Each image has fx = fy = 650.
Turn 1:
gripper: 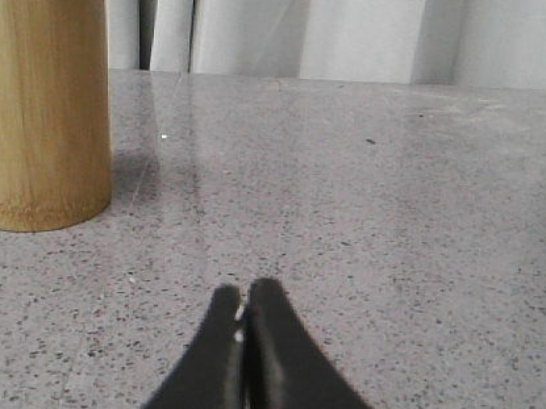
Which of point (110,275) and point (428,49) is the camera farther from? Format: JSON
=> {"value": "point (428,49)"}
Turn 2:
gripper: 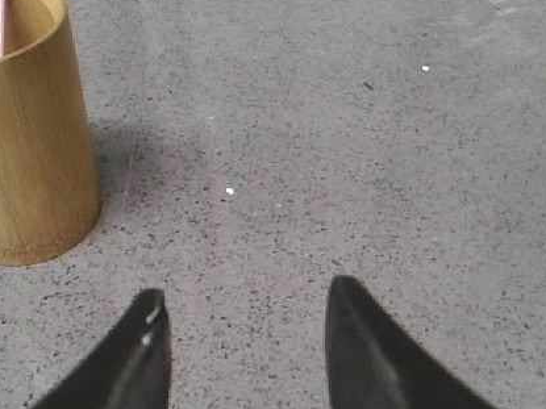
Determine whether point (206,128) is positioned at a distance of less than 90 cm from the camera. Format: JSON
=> {"value": true}
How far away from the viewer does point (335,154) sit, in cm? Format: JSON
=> {"value_cm": 42.6}
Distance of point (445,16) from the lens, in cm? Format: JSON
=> {"value_cm": 56.2}
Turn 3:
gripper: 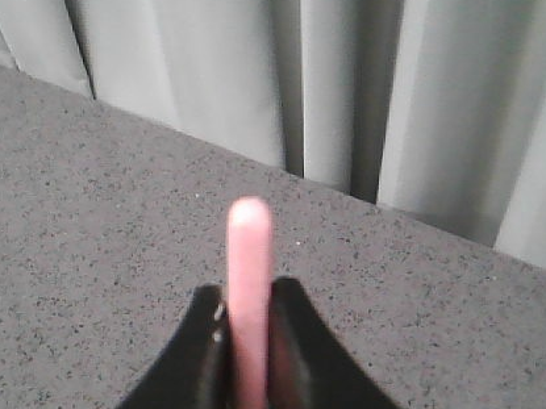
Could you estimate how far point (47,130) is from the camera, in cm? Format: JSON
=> {"value_cm": 54.1}
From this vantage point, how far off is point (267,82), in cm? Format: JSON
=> {"value_cm": 46.8}
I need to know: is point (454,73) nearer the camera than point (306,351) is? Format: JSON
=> {"value": false}
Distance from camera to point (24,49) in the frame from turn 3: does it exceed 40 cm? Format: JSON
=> {"value": true}
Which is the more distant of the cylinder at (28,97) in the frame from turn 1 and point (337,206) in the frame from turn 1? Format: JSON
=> {"value": "point (337,206) in the frame from turn 1"}
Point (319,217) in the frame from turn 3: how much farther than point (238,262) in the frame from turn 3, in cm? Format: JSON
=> {"value_cm": 36.5}
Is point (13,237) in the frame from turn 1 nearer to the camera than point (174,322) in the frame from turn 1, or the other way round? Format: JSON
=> {"value": "point (174,322) in the frame from turn 1"}
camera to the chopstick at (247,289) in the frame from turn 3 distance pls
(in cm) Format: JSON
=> {"value_cm": 10.2}
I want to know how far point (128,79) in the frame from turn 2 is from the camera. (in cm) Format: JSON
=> {"value_cm": 46.9}
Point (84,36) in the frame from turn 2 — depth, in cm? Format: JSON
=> {"value_cm": 50.5}
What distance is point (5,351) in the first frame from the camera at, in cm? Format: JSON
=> {"value_cm": 25.8}
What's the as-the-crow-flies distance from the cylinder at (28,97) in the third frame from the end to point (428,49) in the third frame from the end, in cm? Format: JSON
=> {"value_cm": 48.6}
